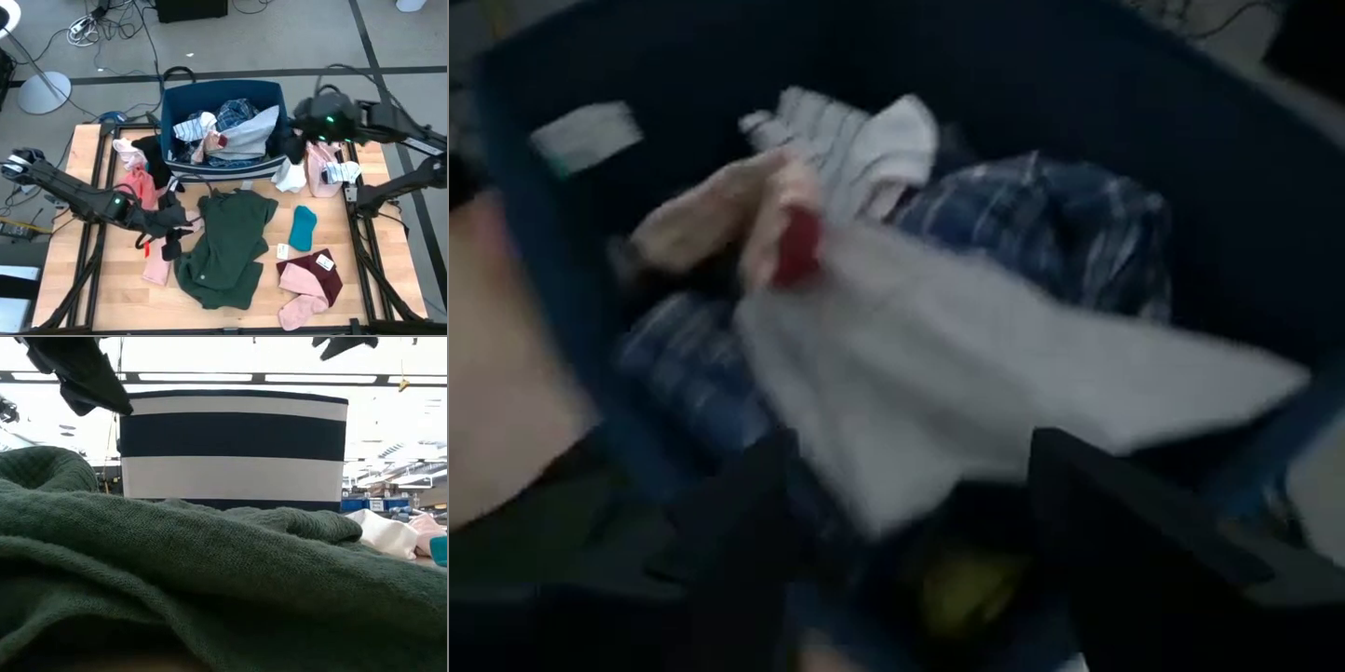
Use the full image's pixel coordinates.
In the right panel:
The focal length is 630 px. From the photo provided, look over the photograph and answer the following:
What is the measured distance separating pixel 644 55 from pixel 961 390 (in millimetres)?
276

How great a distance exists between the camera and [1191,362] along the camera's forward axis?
0.863 feet

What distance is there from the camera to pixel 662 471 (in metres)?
0.236

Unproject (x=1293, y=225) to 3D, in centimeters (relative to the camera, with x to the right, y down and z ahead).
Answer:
(17.9, -5.0, 29.9)

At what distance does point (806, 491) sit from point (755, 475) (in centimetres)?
20.7

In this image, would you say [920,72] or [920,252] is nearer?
[920,252]

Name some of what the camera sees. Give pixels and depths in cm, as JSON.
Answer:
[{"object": "blue-white plaid shirt", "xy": [1082, 212], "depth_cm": 35.5}, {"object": "pale grey garment", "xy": [967, 379], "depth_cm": 26.6}]

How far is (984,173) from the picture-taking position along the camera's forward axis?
37.1cm

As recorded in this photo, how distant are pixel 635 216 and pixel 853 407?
0.234 meters

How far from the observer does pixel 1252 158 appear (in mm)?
304

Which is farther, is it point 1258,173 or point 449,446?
point 449,446

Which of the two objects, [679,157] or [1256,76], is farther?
[1256,76]

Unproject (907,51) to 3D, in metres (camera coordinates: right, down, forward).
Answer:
(0.006, -0.190, 0.427)

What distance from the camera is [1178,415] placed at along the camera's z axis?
9.65 inches

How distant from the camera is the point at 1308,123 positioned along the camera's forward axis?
282 mm

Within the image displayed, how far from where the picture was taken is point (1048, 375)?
261 mm

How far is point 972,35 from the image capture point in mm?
389

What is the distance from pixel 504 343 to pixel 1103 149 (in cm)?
49.1
